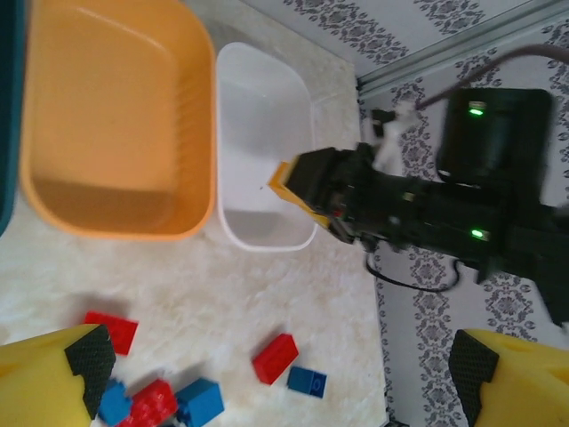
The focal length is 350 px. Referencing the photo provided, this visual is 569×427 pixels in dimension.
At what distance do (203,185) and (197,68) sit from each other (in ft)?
0.455

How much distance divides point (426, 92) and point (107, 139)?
0.612 meters

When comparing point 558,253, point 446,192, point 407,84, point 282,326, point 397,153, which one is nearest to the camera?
point 558,253

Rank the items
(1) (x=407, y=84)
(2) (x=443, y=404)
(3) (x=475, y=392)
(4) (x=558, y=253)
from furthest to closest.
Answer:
(1) (x=407, y=84) → (2) (x=443, y=404) → (4) (x=558, y=253) → (3) (x=475, y=392)

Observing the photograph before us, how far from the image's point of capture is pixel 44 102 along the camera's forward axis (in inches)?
12.18

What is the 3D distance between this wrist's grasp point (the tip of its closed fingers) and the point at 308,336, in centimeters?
46.0

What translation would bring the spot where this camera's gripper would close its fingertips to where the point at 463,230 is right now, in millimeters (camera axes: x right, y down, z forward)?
(134, -24, 160)

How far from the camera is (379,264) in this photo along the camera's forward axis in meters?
0.763

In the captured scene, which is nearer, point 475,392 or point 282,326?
point 475,392

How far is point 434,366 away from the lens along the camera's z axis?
67.5cm

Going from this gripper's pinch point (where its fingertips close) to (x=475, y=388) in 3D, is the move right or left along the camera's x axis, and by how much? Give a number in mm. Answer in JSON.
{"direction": "right", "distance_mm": 47}

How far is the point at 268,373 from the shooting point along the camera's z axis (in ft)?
1.427

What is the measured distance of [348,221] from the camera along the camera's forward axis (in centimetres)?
30.8

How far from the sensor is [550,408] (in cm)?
6.1

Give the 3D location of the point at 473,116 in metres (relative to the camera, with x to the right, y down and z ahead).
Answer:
(0.135, -0.070, 0.241)

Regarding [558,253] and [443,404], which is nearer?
[558,253]

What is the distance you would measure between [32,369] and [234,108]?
43.9cm

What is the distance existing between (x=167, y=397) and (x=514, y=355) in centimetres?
34.4

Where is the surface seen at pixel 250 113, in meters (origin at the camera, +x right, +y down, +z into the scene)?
(-0.040, -0.144, 0.489)

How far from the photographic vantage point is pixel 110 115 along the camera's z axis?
352 mm

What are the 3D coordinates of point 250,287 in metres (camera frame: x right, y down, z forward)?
(-0.037, 0.093, 0.459)

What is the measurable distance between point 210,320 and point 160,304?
67 millimetres

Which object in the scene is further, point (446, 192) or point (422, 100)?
point (422, 100)

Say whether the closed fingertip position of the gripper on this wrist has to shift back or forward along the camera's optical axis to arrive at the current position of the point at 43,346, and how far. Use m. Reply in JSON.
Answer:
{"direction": "back", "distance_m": 0.018}

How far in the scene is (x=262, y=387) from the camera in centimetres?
45.4

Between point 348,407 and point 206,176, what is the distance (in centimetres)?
46.1

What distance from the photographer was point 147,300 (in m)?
0.360
